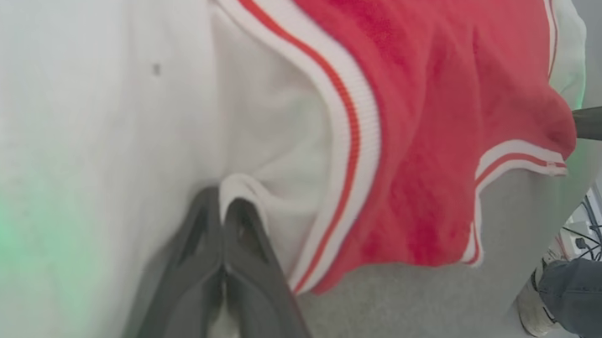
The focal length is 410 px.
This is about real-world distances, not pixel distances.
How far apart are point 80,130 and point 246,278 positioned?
0.131 ft

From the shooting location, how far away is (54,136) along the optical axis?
0.066 m

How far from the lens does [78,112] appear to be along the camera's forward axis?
69 mm

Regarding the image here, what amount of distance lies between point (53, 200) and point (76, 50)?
0.028 metres

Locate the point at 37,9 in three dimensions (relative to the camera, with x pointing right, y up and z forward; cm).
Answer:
(-4.6, 2.8, 6.4)

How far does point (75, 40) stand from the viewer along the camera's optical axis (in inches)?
2.72

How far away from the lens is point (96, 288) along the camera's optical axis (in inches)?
2.76

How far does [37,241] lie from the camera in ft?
0.210

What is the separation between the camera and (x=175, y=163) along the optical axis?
0.086 m

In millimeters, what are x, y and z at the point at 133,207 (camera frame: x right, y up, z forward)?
(-33, -8, 78)

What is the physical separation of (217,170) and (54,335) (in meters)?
0.046

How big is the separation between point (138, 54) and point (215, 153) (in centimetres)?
2.8

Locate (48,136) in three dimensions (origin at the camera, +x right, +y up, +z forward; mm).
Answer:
(-44, 5, 65)

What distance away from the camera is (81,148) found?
70 millimetres

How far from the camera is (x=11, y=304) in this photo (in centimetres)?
6.1

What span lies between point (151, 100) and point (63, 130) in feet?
0.063

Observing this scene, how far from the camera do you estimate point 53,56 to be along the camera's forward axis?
66 mm
